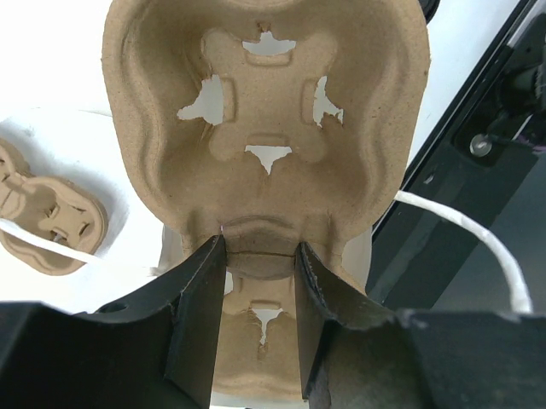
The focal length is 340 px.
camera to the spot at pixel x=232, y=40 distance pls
13.4 centimeters.
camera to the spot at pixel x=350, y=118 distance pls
12.5 centimeters.
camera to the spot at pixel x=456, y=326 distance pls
3.2 centimeters.
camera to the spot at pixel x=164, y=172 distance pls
13.5 centimeters.
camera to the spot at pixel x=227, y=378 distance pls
18.9 centimeters.
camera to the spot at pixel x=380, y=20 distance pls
10.2 centimeters.
